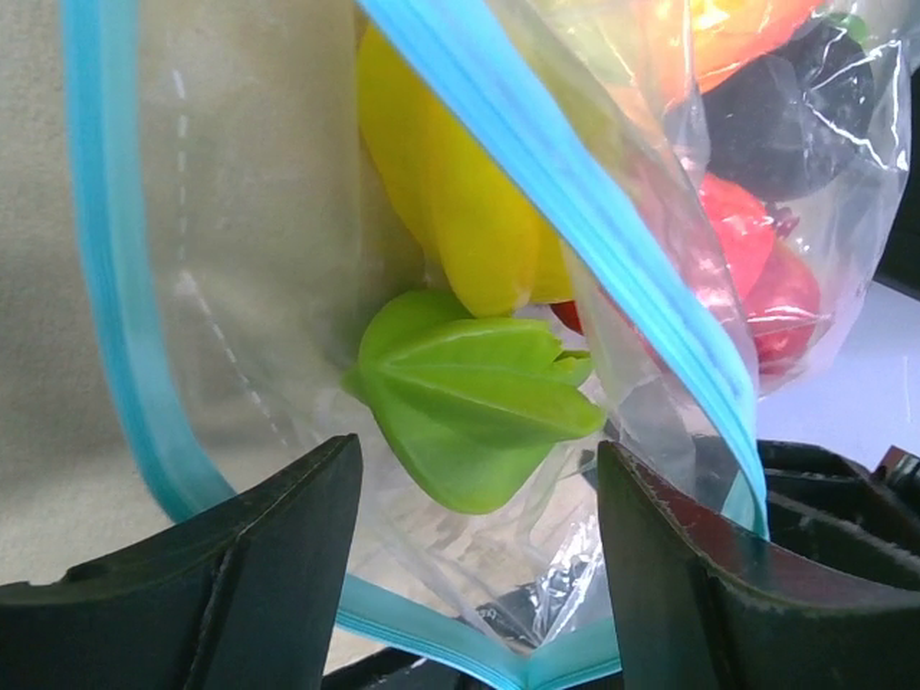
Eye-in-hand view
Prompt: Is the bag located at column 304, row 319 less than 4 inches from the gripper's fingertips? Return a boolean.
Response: True

